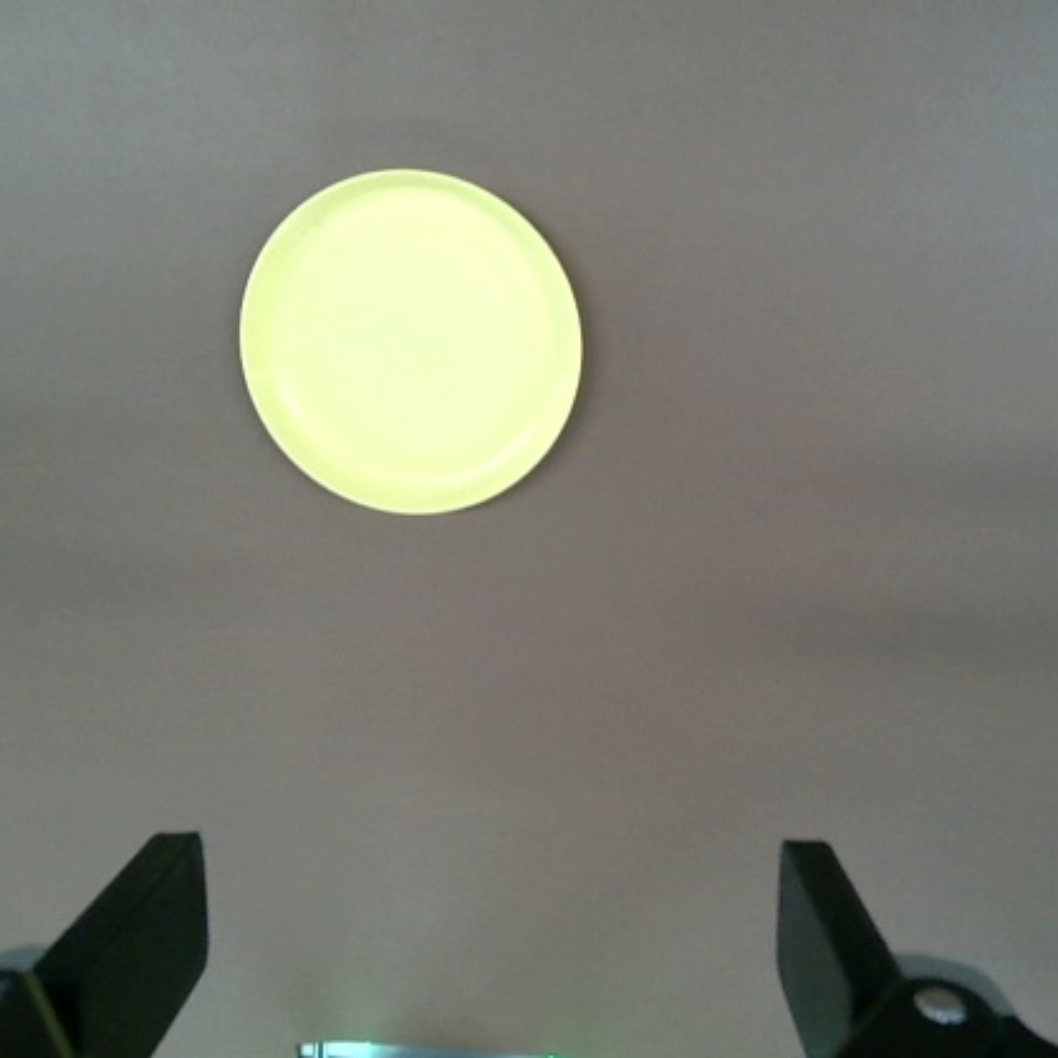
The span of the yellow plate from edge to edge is 18.7 cm.
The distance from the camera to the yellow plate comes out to 54.4 cm.
